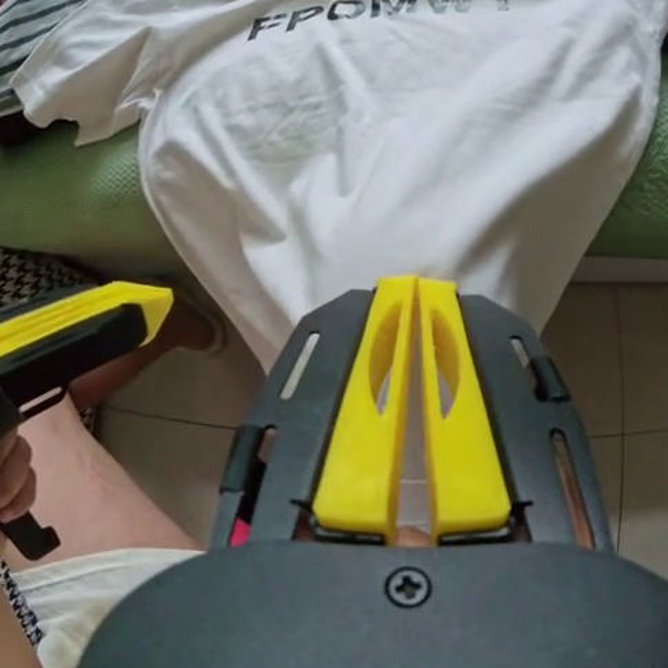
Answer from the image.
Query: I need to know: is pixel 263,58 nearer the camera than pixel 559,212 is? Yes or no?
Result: No
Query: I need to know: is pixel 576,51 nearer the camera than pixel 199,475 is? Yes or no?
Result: Yes
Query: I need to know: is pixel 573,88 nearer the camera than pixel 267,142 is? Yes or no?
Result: Yes
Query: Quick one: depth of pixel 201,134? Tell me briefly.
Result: Pixel 201,134 appears at a camera distance of 0.333 m.
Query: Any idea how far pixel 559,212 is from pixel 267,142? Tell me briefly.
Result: The distance separating pixel 559,212 and pixel 267,142 is roughly 0.249 m.
